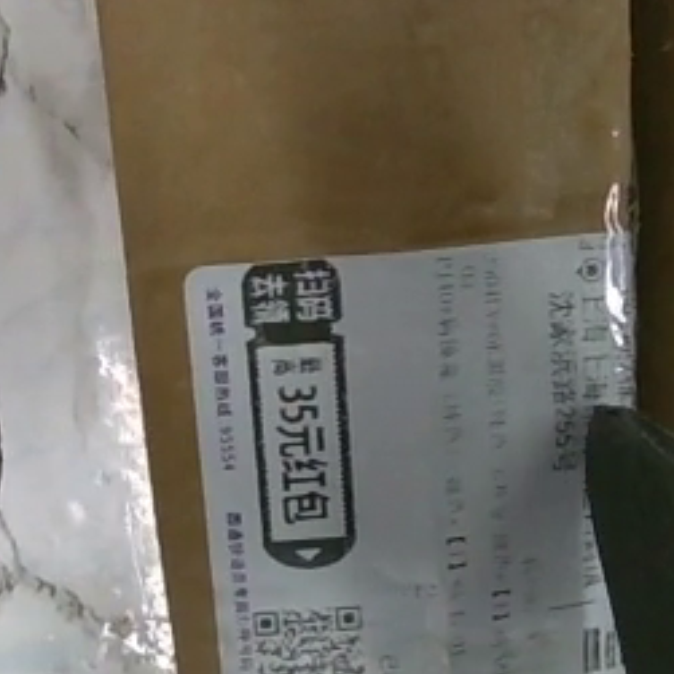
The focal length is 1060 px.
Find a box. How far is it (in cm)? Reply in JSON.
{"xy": [379, 127], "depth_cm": 14.0}
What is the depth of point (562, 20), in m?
0.140
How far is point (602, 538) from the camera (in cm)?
14.3
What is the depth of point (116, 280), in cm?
21.5
